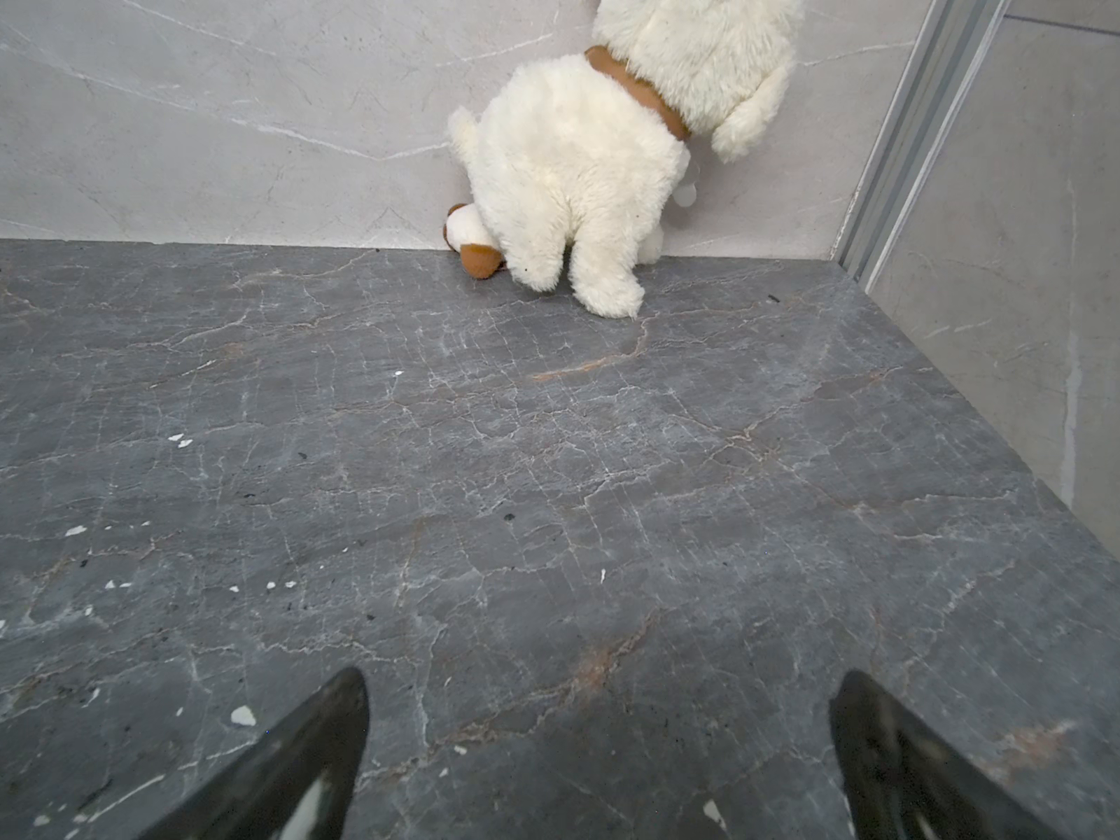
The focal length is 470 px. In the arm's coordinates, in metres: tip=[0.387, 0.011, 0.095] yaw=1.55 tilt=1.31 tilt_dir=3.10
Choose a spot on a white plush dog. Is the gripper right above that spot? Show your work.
White plush dog: at (575, 155)
Where the gripper would land: (589, 803)
Offset right in the picture ≈ -0.025 m
Offset up in the picture ≈ 0.282 m
Picture right, in the arm's axes = (cos(yaw), sin(yaw)) = (cos(1.55), sin(1.55)) = (0.021, 1.000)
Picture up, in the arm's axes = (-sin(yaw), cos(yaw)) = (-1.000, 0.021)
Move = offset right × picture right + offset up × picture up = -0.025 × (0.021, 1.000) + 0.282 × (-1.000, 0.021) = (-0.283, -0.019) m
New position = tip + move = (0.387, 0.011) + (-0.283, -0.019) = (0.104, -0.008) m
Length of the move = √((-0.283)² + (-0.019)²) = 0.284 m
Lined up (within 0.02 m)? 0.284 ≥ 0.02, so no
